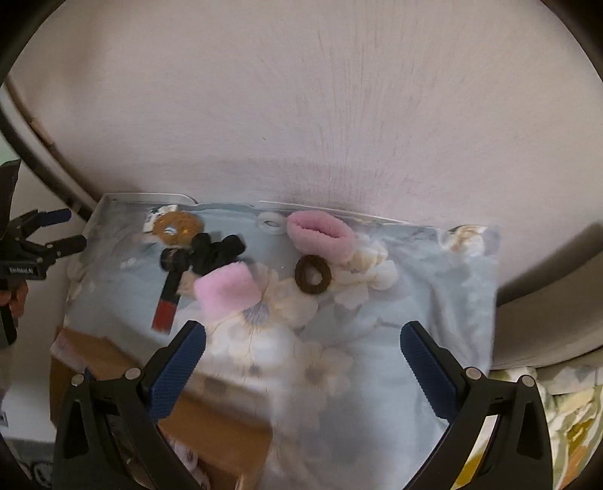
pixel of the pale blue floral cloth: (415, 300)
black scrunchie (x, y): (216, 250)
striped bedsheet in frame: false
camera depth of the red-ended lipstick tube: 0.26 meters
